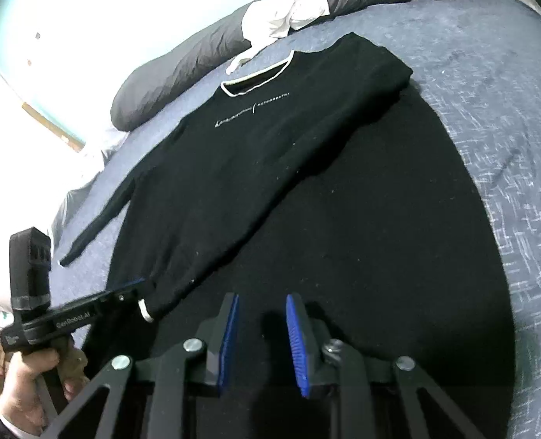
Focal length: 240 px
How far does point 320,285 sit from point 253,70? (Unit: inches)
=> 23.0 in
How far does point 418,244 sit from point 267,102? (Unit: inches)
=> 11.4 in
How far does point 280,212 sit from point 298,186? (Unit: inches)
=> 1.0 in
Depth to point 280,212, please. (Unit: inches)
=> 7.0 in
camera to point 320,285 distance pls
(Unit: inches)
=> 5.1 in
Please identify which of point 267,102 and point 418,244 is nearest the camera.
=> point 418,244
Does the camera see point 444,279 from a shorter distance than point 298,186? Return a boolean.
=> true
